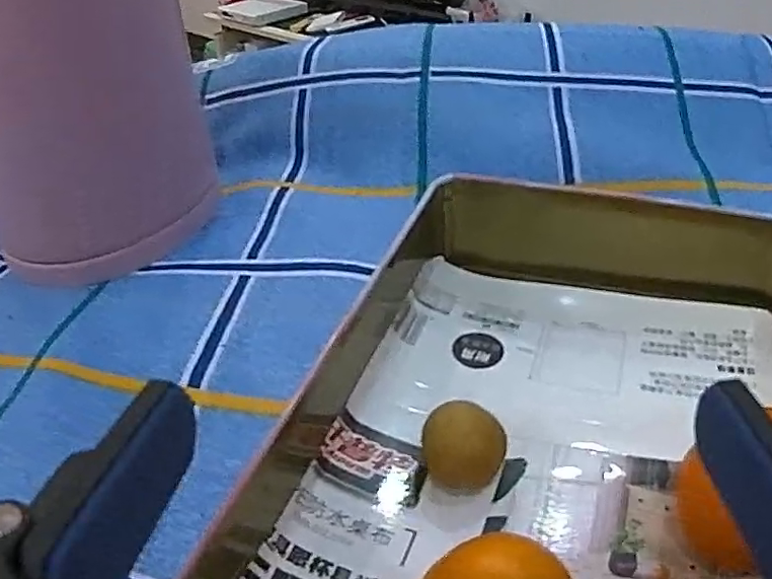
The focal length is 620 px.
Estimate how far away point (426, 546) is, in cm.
15.5
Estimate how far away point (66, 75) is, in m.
0.229
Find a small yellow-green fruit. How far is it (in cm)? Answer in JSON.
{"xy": [462, 439], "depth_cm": 16.6}
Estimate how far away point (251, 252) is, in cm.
28.2
